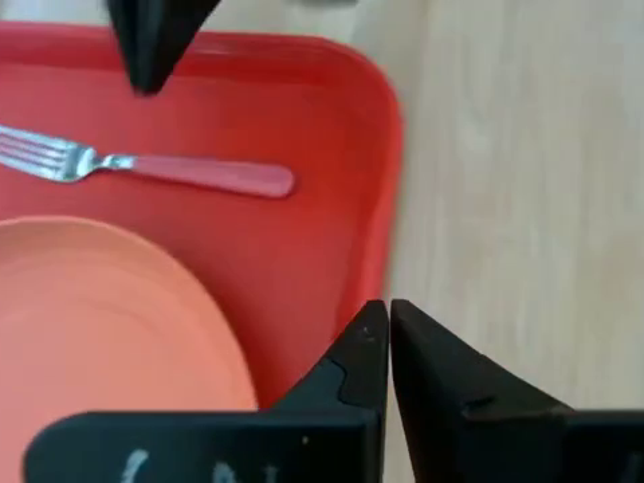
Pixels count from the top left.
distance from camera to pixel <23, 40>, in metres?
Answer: 0.306m
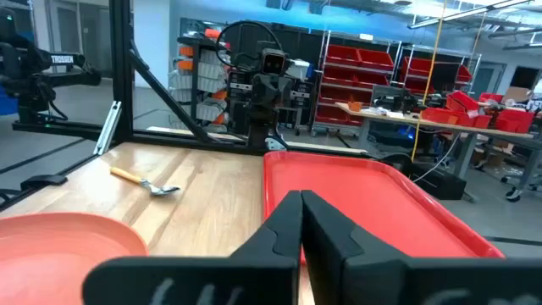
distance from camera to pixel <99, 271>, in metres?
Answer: 0.036m
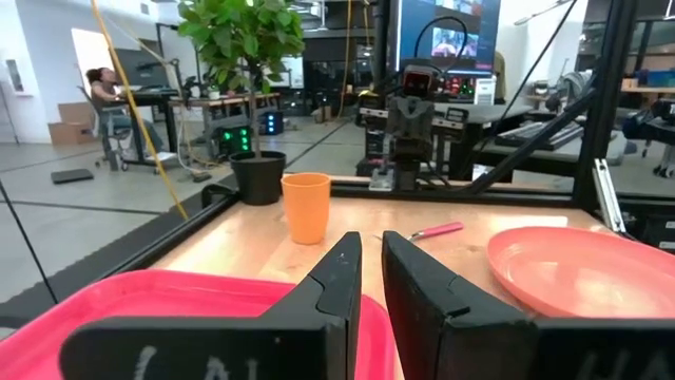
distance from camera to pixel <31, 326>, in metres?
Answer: 0.325m
